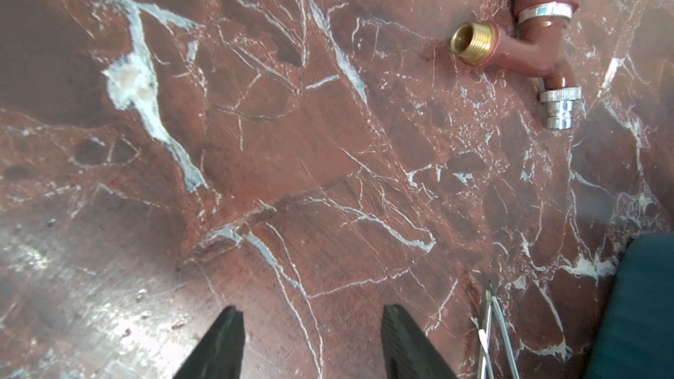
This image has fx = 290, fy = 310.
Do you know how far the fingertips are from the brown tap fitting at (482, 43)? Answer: 17.8 centimeters
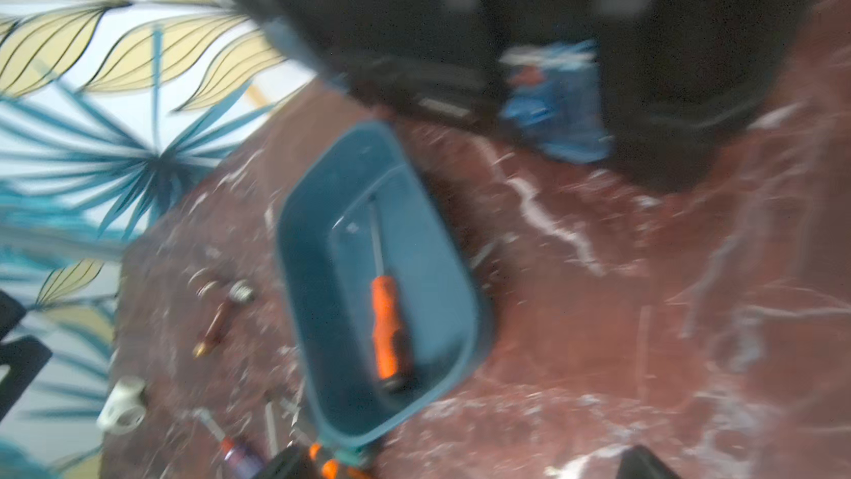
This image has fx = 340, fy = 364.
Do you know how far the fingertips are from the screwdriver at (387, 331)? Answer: 23.3 centimeters
